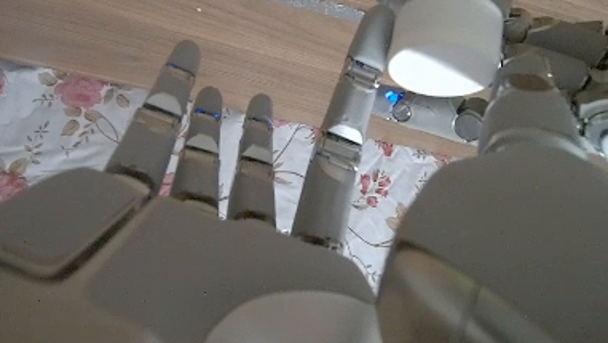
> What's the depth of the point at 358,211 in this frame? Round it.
about 57 cm
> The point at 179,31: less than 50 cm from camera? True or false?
true
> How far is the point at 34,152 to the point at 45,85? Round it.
about 9 cm
